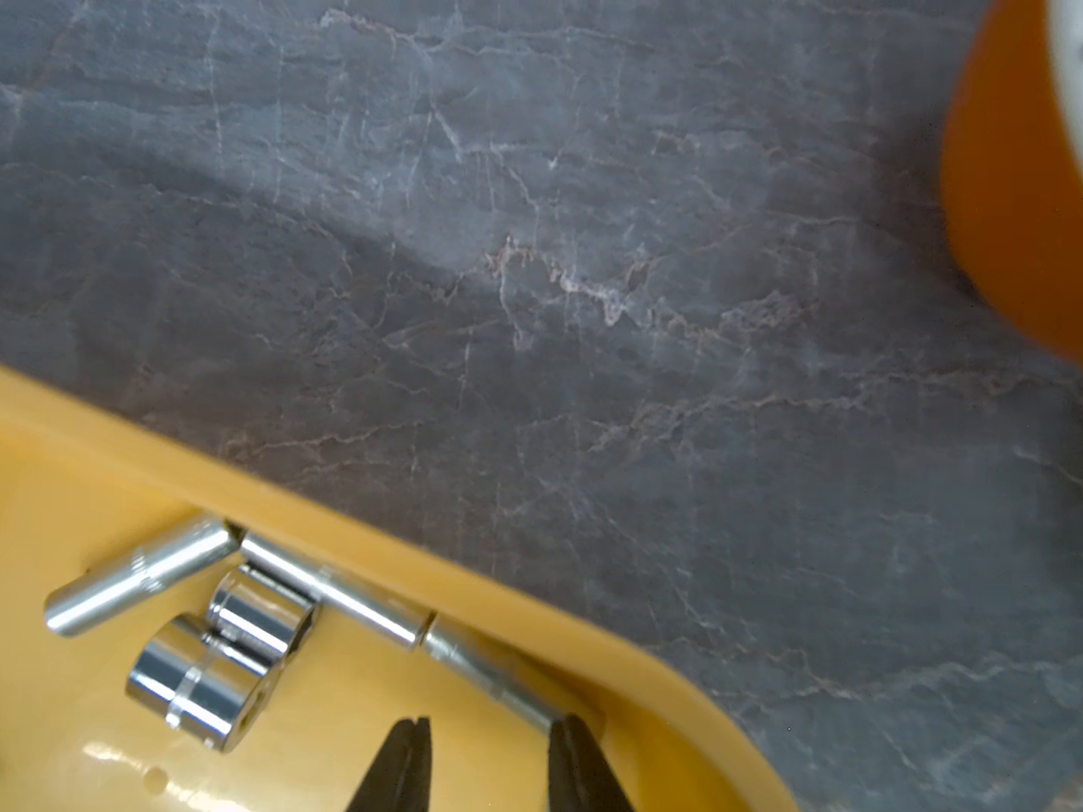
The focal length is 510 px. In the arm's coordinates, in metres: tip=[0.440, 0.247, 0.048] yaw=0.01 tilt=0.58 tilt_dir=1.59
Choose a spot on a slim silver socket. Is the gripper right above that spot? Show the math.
Slim silver socket: pixel (487, 669)
Going straight down, the gripper lands at: (491, 702)
Error right in the image ~ -0.001 m
Error up in the image ~ 0.007 m
Image right, in the arm's axes = (cos(yaw), sin(yaw)) = (cos(0.01), sin(0.01)) = (1.000, 0.010)
Image up, in the arm's axes = (-sin(yaw), cos(yaw)) = (-0.010, 1.000)
Move = error right * image right + error up * image up = -0.001 * (1.000, 0.010) + 0.007 * (-0.010, 1.000) = (-0.001, 0.007) m
Target = tip + move = (0.440, 0.247) + (-0.001, 0.007) = (0.439, 0.254) m
Length of the move = sqrt((-0.001)**2 + 0.007**2) = 0.007 m
Lined up (within 0.02 m)? 0.007 < 0.02, so yes
